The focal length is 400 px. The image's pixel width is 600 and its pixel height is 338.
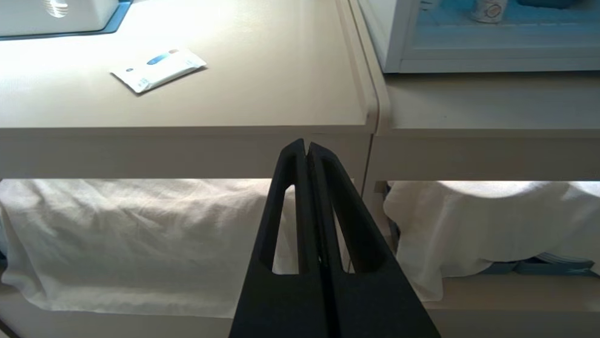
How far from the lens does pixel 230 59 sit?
2.112 feet

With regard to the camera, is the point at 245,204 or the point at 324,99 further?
the point at 245,204

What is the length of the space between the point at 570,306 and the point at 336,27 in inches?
30.15

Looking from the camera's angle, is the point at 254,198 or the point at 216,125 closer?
the point at 216,125

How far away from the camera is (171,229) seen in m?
0.82

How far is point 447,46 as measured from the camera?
1.871ft

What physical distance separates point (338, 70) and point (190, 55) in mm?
241

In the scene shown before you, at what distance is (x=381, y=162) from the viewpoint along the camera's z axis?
0.57m

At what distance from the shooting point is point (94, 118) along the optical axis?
52.1 centimetres

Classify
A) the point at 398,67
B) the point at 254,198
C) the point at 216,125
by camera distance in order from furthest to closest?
1. the point at 254,198
2. the point at 398,67
3. the point at 216,125

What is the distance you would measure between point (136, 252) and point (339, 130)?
57.2 cm

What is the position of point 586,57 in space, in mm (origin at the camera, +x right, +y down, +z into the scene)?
(404, -157, 586)

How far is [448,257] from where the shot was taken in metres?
0.87

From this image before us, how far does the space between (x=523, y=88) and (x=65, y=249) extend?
930 mm

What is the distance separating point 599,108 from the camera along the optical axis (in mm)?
553

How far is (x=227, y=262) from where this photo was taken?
844 millimetres

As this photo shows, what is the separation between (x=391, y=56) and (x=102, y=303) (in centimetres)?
78.3

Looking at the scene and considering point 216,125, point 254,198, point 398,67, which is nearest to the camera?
point 216,125

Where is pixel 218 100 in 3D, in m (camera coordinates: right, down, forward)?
(-0.115, -0.096, 0.554)

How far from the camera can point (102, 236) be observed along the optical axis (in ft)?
2.75

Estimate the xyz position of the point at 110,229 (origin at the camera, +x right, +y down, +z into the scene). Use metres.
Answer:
(-0.410, 0.131, 0.829)

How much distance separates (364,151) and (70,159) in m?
0.41
